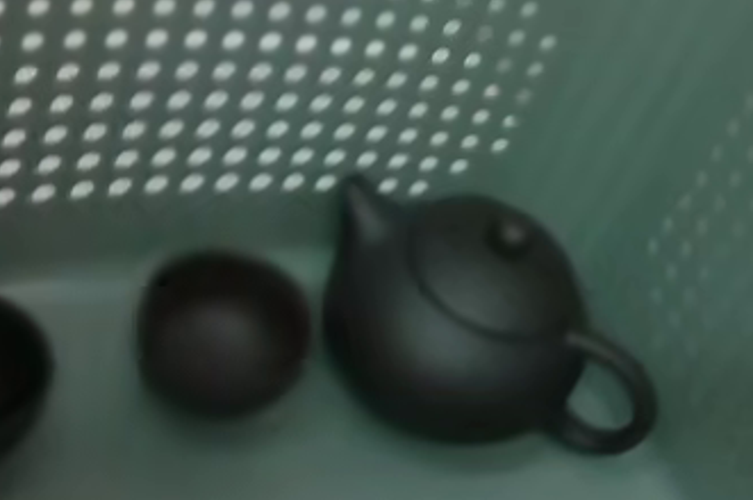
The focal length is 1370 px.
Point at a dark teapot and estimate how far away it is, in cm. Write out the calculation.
Location: (462, 337)
Edge pixels: (477, 441), (513, 209)
Span in the image = sqrt((513 - 477)**2 + (441 - 209)**2) = 235 px
Real span ~ 7.2 cm
Depth = focal length * real span / span in the image = 1370 * 7.2 / 235 = 42.0 cm
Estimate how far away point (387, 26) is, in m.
0.394
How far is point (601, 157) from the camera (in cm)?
45.9
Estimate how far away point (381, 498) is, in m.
0.399
